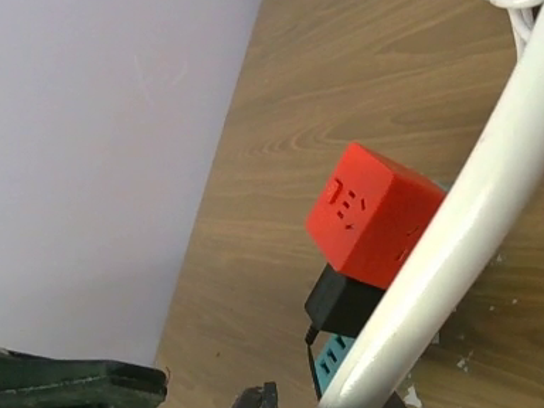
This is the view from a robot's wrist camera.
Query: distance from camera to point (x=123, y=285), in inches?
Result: 30.8 in.
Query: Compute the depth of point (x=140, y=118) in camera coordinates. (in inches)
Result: 31.5 in.
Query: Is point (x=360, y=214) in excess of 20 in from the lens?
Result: No.
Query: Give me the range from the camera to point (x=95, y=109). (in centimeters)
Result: 77.3 cm.
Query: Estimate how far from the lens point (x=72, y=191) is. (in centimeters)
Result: 75.7 cm.
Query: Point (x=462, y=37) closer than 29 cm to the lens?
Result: No.
